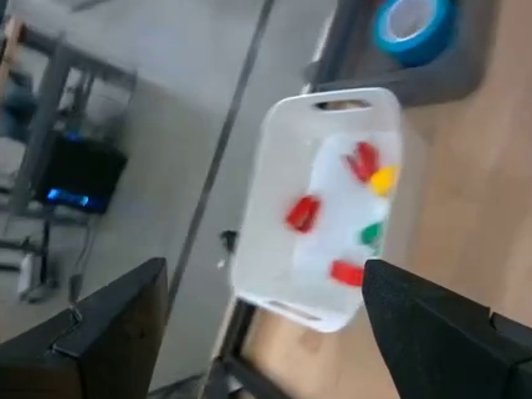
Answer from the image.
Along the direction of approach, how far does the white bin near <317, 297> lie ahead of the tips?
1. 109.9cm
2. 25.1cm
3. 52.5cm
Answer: 2
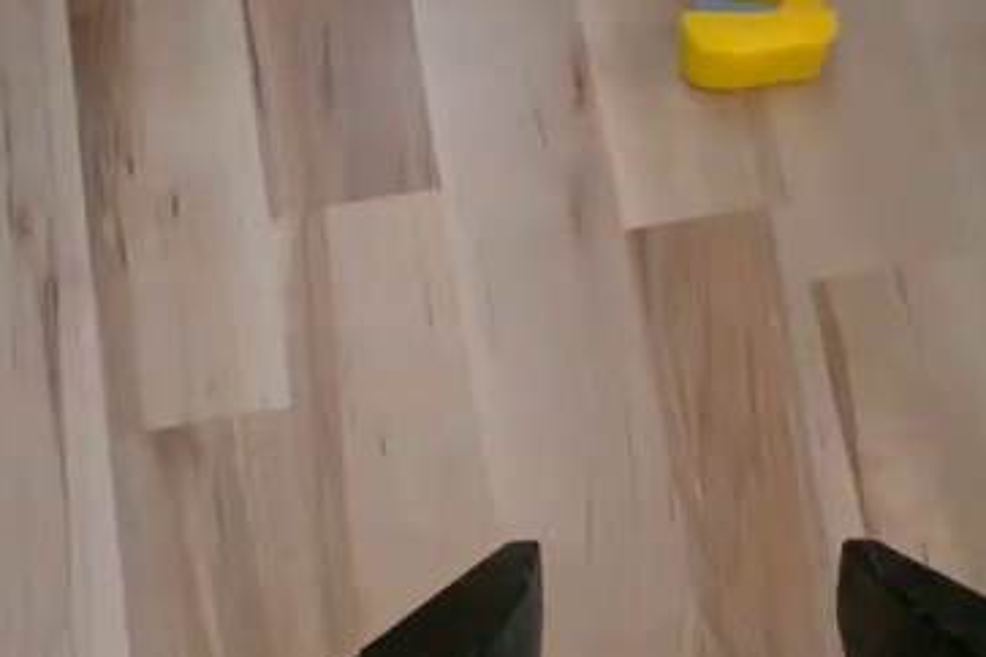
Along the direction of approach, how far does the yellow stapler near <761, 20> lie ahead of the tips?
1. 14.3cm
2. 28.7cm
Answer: 1
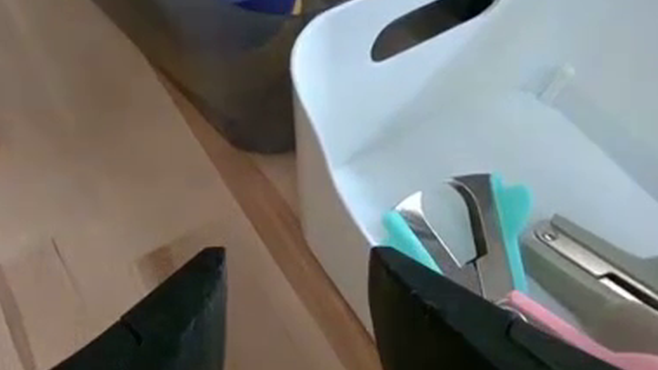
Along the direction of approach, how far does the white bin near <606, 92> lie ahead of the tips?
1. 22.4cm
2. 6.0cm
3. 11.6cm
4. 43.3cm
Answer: 3
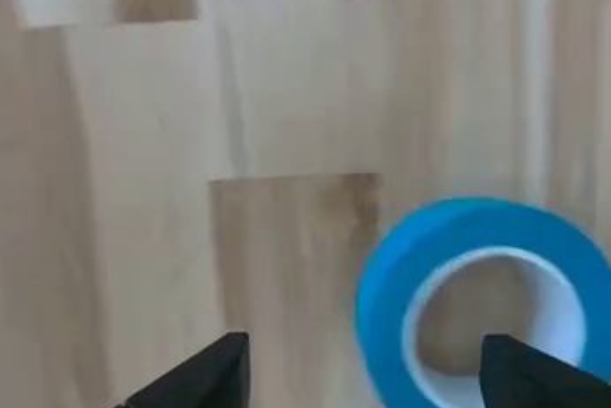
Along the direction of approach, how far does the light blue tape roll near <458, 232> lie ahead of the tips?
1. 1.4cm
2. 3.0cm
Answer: 2
